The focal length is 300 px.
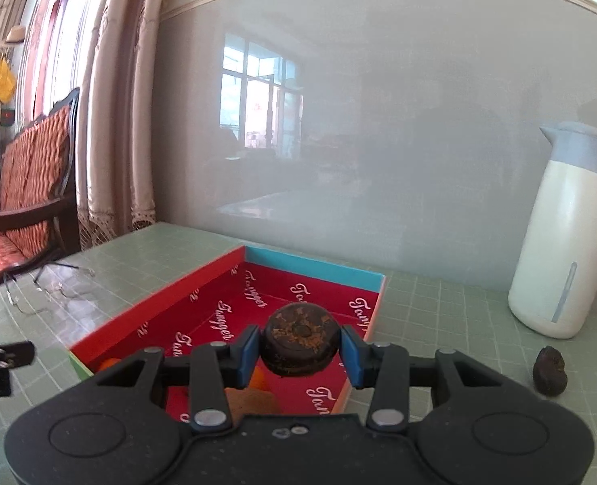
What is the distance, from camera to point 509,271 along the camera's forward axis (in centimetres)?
39.2

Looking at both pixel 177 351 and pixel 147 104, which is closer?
pixel 177 351

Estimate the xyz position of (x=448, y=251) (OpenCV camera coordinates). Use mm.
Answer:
(237, 12, 436)

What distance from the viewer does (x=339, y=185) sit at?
494 millimetres

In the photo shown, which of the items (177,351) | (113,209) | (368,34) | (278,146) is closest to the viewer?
(177,351)

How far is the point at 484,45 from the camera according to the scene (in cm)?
32.4

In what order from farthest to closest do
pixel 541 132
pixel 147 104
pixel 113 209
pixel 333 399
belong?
pixel 113 209
pixel 147 104
pixel 541 132
pixel 333 399

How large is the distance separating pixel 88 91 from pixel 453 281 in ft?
2.796

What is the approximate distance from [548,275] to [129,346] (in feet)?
1.443

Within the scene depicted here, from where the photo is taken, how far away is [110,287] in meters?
0.346

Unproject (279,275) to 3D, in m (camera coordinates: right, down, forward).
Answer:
(-0.022, 0.038, 0.347)

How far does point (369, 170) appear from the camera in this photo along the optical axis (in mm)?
465

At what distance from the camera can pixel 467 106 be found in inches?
14.47

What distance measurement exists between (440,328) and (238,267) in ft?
0.800

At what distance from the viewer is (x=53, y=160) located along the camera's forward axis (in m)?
0.649

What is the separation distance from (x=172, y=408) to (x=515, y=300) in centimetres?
40.7

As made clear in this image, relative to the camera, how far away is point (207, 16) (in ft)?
1.694

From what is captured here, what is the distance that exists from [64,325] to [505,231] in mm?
603

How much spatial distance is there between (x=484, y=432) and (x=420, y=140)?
0.445 meters

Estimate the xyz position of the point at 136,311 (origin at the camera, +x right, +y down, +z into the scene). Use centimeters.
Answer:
(-12.9, 5.3, 21.1)

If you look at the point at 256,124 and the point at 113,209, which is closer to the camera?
the point at 256,124

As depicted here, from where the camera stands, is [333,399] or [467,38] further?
[467,38]

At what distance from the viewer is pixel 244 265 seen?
1.173 feet
